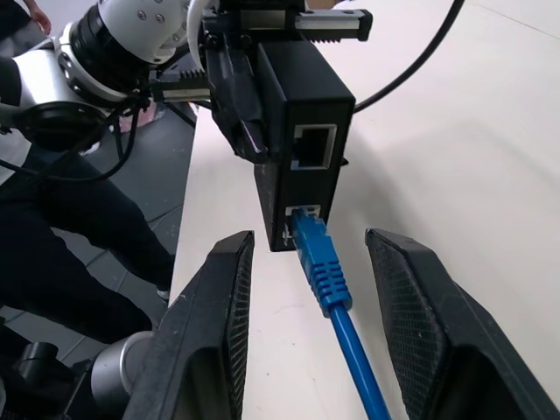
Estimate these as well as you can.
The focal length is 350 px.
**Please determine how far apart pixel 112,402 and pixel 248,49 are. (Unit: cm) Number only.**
35.7

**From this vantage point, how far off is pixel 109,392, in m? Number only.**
0.337

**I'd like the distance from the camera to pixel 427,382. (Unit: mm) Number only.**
63

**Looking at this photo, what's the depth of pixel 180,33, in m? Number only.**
0.217

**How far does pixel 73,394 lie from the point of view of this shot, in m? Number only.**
0.345

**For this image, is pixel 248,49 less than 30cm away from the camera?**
Yes

